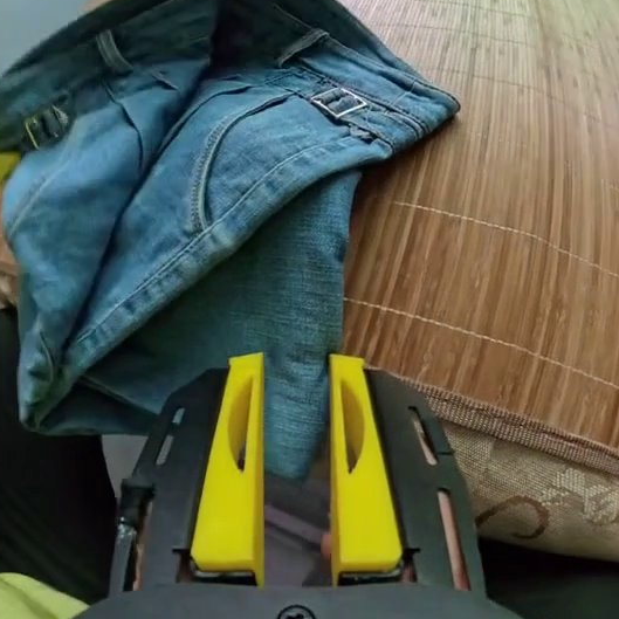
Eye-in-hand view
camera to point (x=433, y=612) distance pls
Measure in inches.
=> 1.4 in
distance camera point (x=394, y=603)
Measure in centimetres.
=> 3.9 cm
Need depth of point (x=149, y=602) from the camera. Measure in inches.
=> 1.5 in
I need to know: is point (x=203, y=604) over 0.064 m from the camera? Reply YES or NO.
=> NO
